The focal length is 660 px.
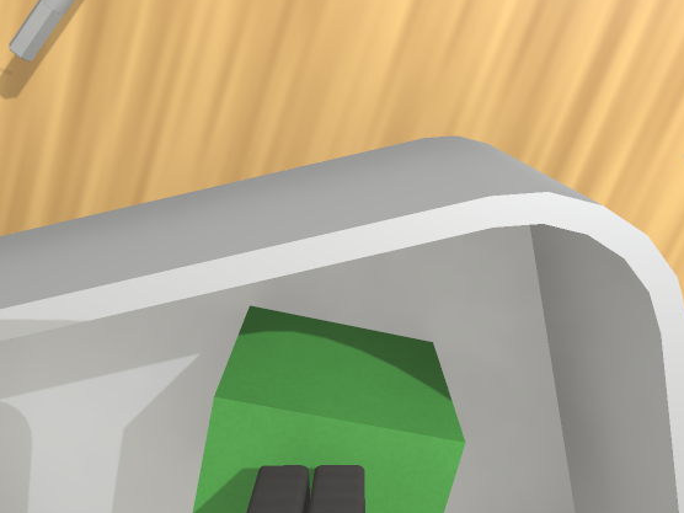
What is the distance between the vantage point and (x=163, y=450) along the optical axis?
145 mm

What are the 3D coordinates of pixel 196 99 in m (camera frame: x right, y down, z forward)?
(-0.028, -0.030, 0.128)

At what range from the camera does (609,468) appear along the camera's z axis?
0.365ft

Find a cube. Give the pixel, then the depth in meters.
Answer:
(330, 418), 0.099 meters

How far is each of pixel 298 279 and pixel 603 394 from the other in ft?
0.204

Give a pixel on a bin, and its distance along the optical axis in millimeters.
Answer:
[140,385], 141 millimeters

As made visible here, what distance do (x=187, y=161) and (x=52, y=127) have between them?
0.026m

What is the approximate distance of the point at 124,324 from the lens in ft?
0.450

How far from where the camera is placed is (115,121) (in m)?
0.129

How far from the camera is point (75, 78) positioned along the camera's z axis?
0.127m

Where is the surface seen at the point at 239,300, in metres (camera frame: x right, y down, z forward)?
(-0.021, 0.009, 0.136)

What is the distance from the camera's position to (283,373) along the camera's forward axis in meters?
0.110

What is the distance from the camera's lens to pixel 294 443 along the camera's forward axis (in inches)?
3.96

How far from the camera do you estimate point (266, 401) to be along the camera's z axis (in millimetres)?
100
